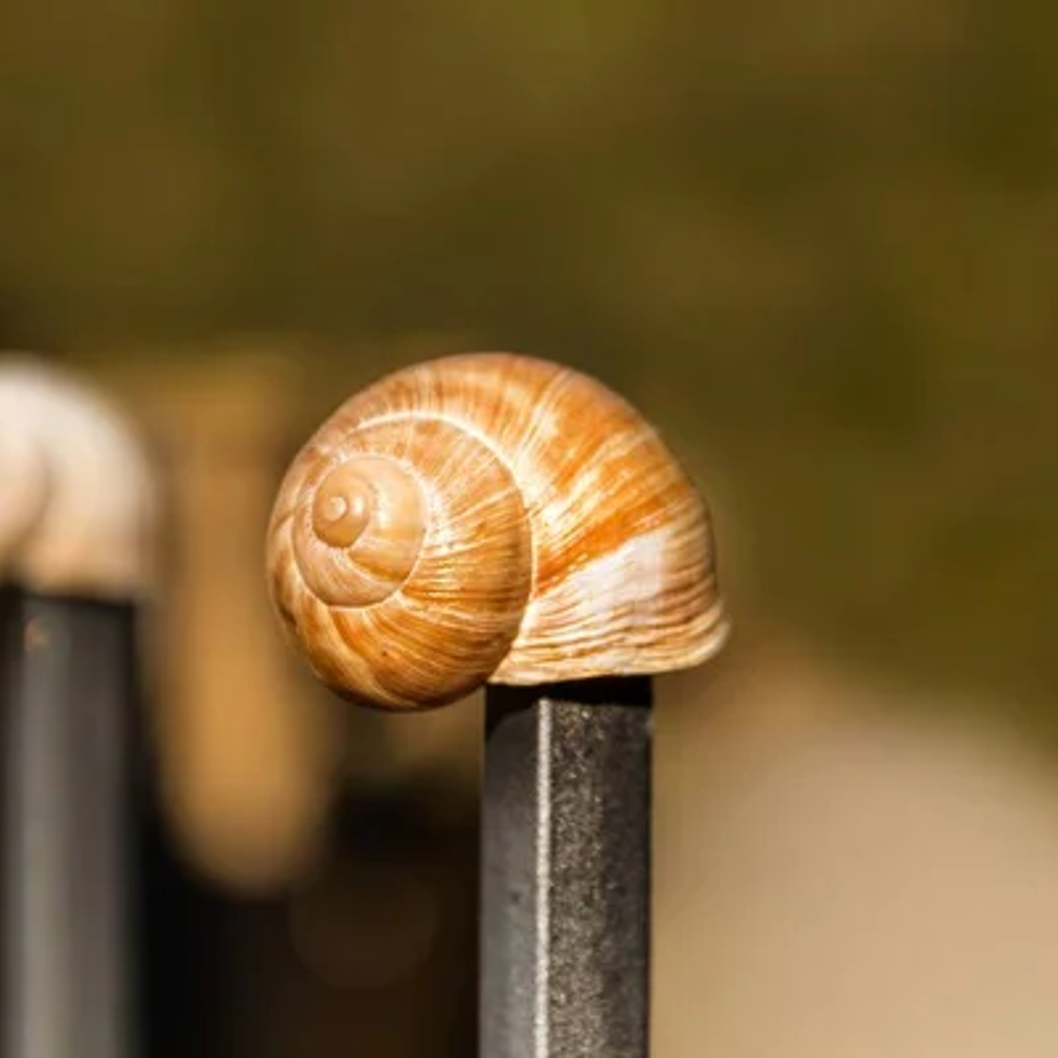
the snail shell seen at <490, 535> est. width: 0.039 m.
